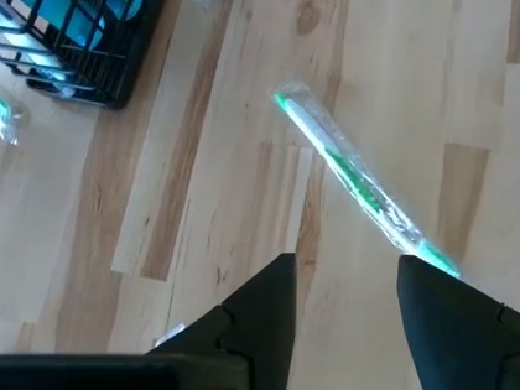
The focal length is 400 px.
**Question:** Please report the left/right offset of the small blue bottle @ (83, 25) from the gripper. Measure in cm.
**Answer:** 17.1 left

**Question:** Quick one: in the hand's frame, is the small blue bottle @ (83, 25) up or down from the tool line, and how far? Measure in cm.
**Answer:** 8.0 up

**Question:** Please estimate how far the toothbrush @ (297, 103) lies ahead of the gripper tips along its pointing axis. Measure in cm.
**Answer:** 21.3

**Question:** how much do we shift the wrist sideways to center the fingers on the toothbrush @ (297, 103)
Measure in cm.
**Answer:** 1.8 left

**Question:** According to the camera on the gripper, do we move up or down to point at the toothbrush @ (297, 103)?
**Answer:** up

